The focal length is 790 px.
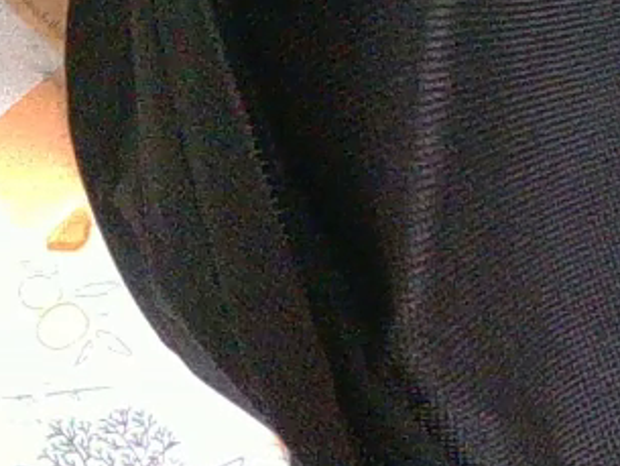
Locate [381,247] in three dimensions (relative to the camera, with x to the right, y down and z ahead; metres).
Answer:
(0.010, 0.002, 0.114)

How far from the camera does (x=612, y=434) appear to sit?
127 millimetres

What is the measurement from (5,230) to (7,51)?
0.045m

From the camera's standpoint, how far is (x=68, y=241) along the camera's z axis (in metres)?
0.214

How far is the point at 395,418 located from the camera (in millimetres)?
112

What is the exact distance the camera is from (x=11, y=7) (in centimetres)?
19.4

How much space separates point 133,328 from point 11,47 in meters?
0.074

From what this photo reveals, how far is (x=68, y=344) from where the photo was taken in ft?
0.705

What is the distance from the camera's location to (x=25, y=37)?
0.194 m

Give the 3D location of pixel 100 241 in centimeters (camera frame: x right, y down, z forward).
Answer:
(-5.3, 0.3, 21.5)

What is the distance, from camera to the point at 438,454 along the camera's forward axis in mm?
113

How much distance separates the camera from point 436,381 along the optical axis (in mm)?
114

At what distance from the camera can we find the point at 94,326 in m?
0.216

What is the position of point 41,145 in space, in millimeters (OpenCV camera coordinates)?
(-60, -20, 196)
